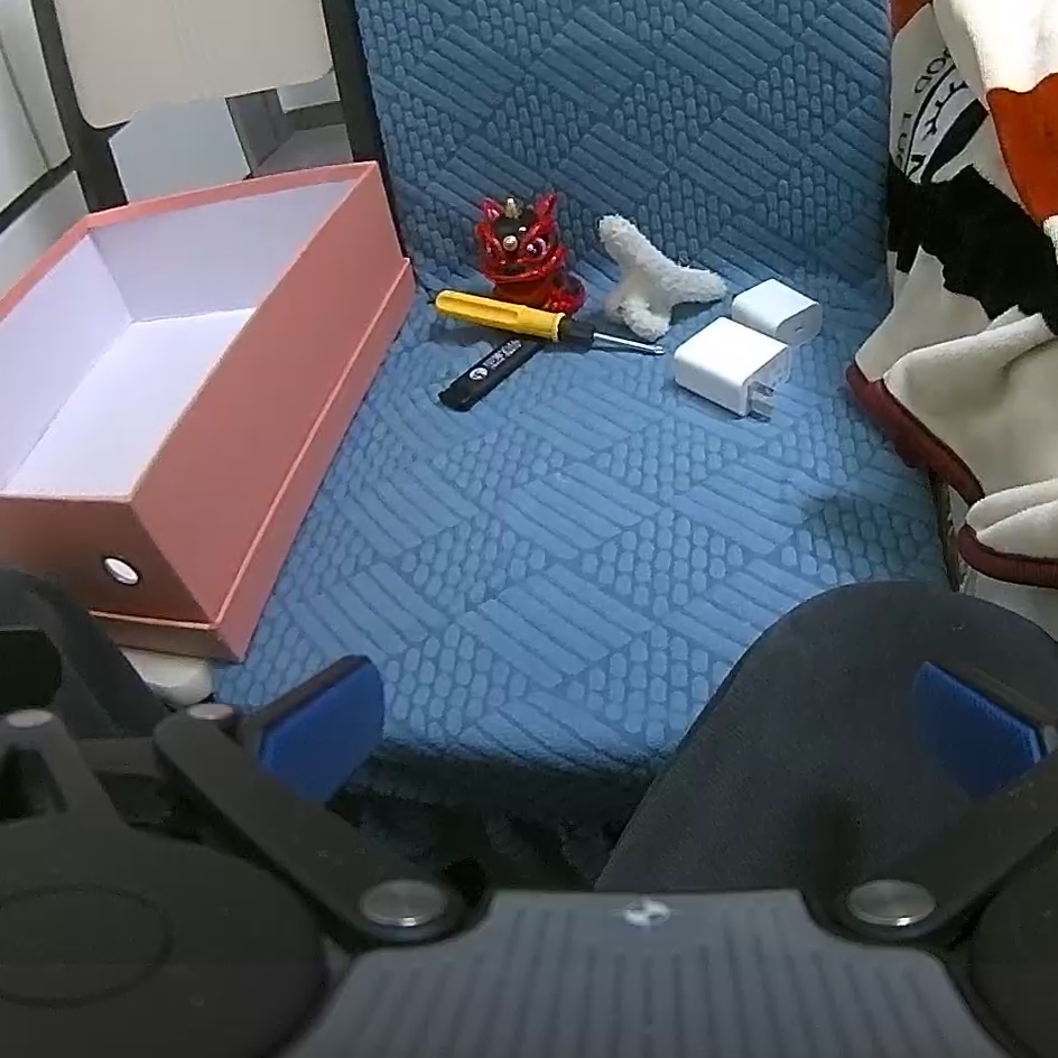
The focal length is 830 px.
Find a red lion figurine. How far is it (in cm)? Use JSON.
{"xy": [521, 244], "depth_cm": 53.2}
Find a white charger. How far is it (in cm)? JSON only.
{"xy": [733, 365], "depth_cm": 47.9}
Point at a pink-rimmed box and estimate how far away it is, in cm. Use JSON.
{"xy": [135, 432], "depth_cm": 53.7}
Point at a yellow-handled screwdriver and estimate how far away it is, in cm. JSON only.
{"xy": [458, 305], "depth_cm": 55.4}
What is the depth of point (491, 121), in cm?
54.5
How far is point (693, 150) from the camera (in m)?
0.545
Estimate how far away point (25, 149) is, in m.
0.646
